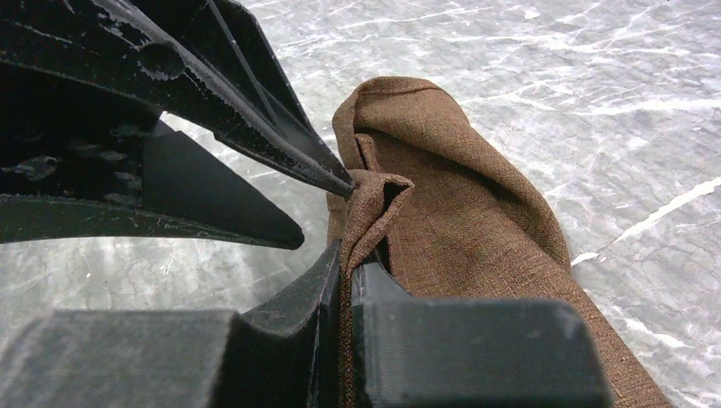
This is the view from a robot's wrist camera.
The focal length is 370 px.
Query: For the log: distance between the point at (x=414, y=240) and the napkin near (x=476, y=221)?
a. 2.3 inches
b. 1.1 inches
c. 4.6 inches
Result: b
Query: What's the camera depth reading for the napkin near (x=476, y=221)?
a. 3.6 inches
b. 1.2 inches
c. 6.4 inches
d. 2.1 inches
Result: c
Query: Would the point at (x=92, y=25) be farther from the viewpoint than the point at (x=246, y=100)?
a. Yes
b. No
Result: b
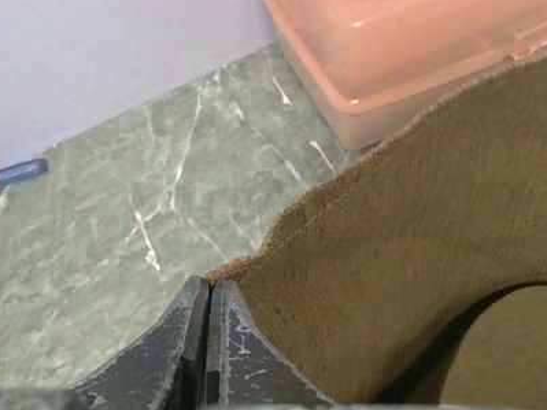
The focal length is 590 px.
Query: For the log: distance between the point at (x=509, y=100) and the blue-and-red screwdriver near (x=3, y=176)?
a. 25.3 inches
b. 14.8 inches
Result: a
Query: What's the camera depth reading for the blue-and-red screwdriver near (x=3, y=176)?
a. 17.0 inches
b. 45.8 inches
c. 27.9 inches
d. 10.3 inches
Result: c
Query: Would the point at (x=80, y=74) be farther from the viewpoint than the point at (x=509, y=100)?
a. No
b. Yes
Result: b
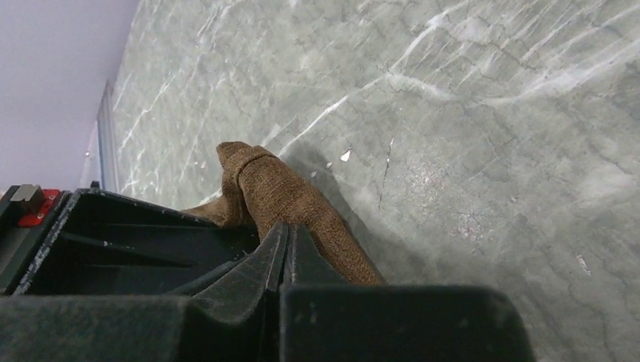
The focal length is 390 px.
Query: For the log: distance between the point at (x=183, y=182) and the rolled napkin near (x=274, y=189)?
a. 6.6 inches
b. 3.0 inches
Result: a
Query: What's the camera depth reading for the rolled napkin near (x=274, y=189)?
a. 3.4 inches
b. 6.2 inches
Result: b
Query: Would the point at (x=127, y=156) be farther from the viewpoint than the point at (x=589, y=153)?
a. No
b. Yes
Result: b
